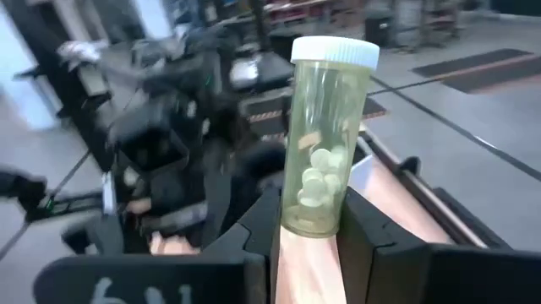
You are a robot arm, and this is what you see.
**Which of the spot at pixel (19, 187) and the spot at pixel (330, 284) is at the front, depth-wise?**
The spot at pixel (330, 284).

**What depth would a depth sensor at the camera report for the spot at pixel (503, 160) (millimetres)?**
2022 mm.

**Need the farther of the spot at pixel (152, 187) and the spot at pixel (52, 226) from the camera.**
The spot at pixel (52, 226).

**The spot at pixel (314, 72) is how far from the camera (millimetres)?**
81 mm.

